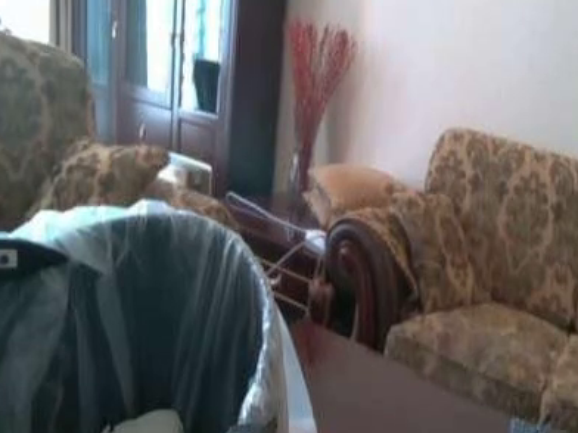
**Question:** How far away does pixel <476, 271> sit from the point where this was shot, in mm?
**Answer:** 1961 mm

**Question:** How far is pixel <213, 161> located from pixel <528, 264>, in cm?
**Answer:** 184.4 cm

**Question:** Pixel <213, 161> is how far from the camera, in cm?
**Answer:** 297.6 cm

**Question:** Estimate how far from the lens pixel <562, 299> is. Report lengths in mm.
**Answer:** 1796 mm

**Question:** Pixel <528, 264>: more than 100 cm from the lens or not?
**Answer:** Yes

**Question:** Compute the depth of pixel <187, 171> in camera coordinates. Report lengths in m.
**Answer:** 2.601 m

